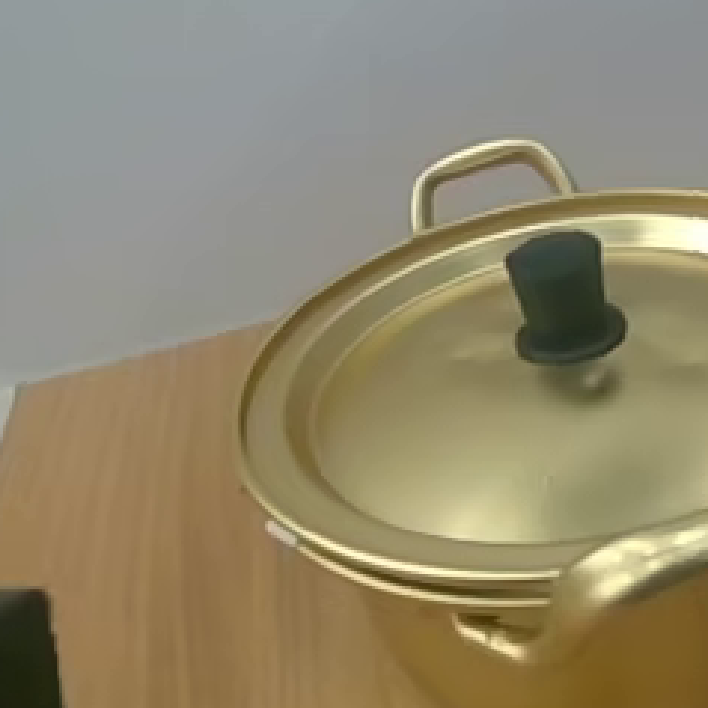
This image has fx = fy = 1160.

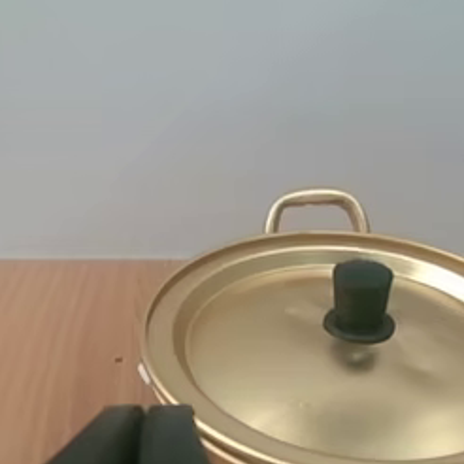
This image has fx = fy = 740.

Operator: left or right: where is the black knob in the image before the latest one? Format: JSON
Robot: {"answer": "right"}
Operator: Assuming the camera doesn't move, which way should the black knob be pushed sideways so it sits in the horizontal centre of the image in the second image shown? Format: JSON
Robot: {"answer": "left"}
